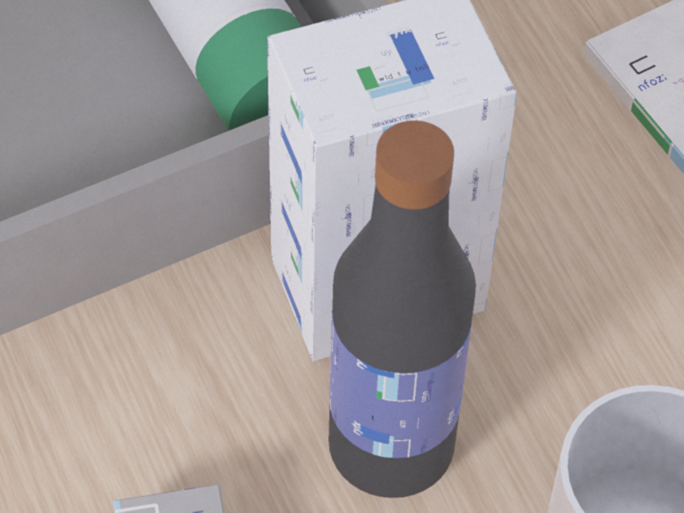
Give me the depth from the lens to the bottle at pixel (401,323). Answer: Depth: 84.4 centimetres.
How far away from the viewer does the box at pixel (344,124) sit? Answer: About 86.6 centimetres.
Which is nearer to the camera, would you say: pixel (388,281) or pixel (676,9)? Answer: It looks like pixel (388,281) is nearer.
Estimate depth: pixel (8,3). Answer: Looks like 112.2 centimetres.
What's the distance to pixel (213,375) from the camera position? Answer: I'd say 100.0 centimetres.
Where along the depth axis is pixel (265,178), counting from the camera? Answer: Estimated at 101.5 centimetres.
